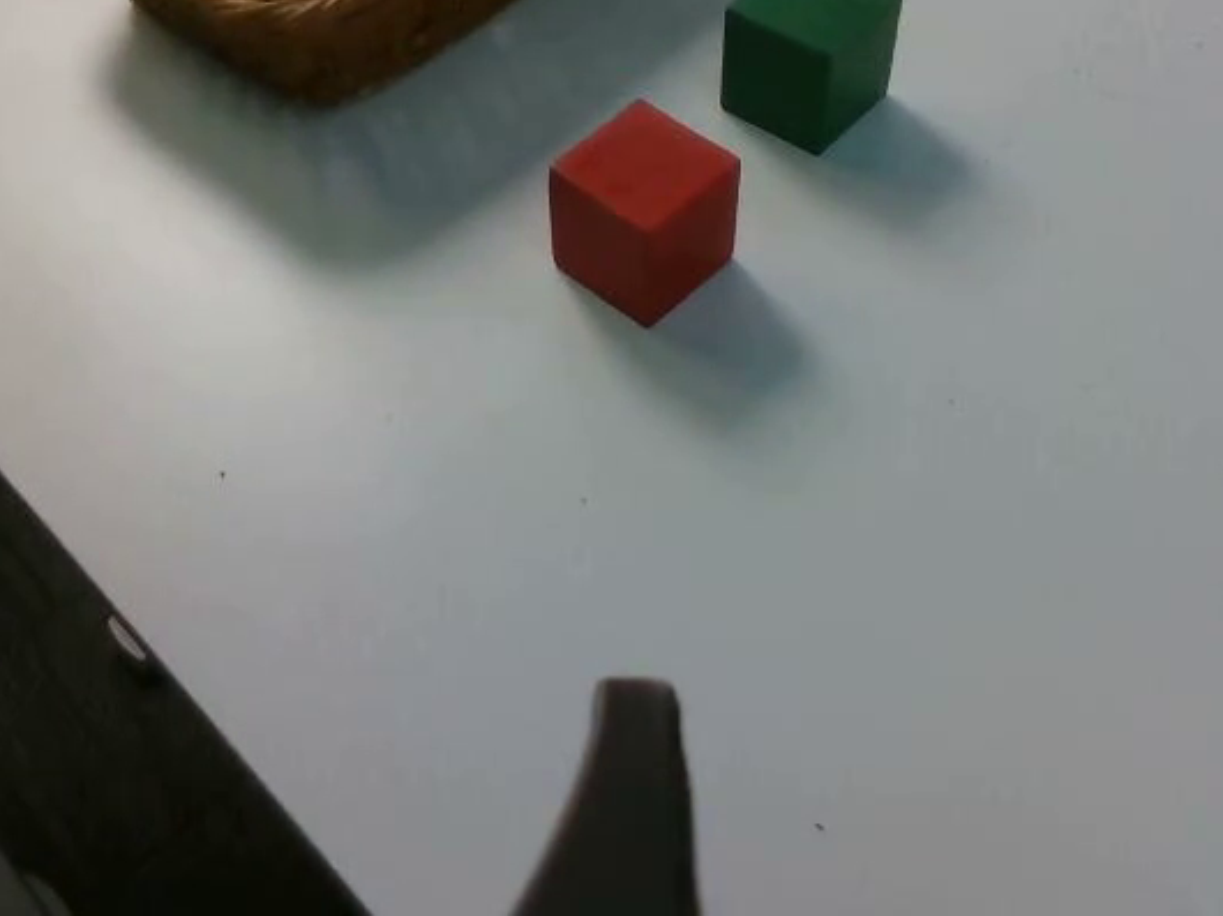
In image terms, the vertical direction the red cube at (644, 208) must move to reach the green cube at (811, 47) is up.
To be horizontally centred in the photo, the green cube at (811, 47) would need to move left.
